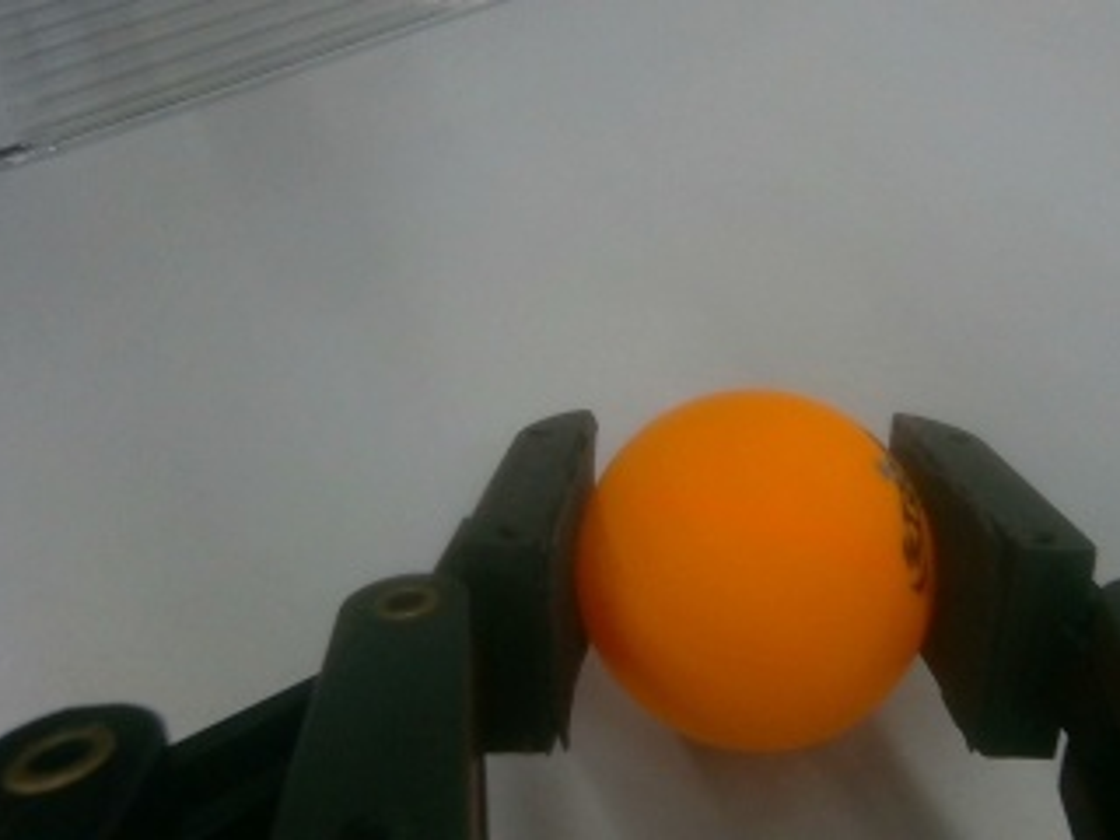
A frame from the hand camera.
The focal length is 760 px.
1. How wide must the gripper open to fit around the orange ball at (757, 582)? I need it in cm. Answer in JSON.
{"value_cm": 3.4}
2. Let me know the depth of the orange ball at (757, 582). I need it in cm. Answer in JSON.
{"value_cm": 6.5}
